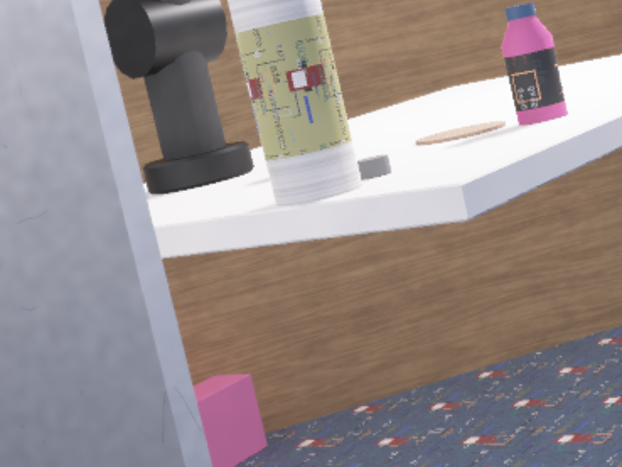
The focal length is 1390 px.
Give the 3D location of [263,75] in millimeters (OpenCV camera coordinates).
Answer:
(-39, -131, 1144)

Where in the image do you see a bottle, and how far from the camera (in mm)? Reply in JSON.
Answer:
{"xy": [285, 48], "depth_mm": 1134}

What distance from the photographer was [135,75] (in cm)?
156.2

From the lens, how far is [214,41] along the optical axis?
158.2cm

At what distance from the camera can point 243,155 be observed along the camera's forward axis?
1577mm

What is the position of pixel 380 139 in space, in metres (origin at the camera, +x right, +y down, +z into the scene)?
(0.082, -0.112, 1.640)

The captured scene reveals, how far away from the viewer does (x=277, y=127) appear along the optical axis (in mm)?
1149

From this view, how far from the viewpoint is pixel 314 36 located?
3.752ft

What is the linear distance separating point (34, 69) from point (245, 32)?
1.287 feet

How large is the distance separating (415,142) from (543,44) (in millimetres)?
173

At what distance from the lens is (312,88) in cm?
114.2

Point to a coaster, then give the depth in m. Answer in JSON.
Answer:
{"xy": [461, 134], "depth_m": 1.412}

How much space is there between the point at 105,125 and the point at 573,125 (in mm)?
630

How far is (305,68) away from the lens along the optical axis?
3.737 feet

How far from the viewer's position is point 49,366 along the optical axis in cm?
82.6
